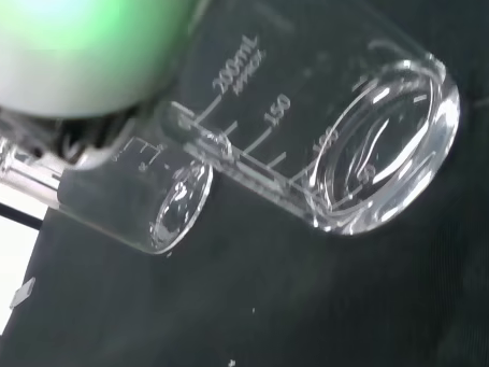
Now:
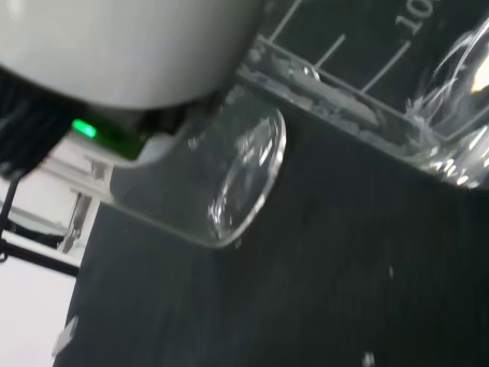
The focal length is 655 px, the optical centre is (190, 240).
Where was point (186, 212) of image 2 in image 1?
[131, 226]
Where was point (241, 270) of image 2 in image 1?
[167, 278]
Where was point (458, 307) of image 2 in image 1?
[280, 342]
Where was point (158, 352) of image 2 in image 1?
[101, 327]
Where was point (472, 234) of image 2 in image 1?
[295, 297]
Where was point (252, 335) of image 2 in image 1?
[168, 330]
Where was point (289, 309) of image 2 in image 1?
[194, 317]
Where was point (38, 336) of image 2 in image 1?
out of view
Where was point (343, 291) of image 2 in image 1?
[226, 314]
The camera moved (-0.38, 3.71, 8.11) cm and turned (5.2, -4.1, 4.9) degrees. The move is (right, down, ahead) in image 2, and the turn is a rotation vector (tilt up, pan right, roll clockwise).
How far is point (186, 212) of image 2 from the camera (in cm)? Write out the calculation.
Same point in image 1: (131, 226)
Lens distortion: small
With the camera's turn undone = (131, 226) rotated by (-5.2, 4.1, -4.9) degrees = (179, 289)
Disparity in y = 289 - 212 = 77 px
Pixels from centre = 289 - 240 = 49 px
Depth = (focal length * move down - pixels from centre * move ahead) / disparity = (655 * 3.71 - 49 * 8.11) / 77 = (2430.05 - 397.39) / 77 = 2032.66 / 77 = 26.4 cm
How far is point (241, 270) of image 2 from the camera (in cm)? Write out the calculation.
Same point in image 1: (167, 278)
Lens distortion: small
With the camera's turn undone = (167, 278) rotated by (-5.2, 4.1, -4.9) degrees = (220, 338)
Disparity in y = 338 - 270 = 68 px
Pixels from centre = 338 - 240 = 98 px
Depth = (focal length * move down - pixels from centre * move ahead) / disparity = (655 * 3.71 - 98 * 8.11) / 68 = (2430.05 - 794.78) / 68 = 1635.27 / 68 = 24.0 cm
